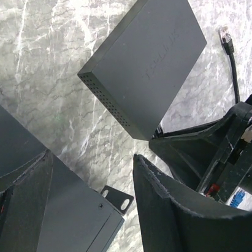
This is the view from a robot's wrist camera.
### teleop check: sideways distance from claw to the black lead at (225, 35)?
Right: 19.9 centimetres

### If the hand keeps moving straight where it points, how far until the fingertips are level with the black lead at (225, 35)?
27.7 centimetres

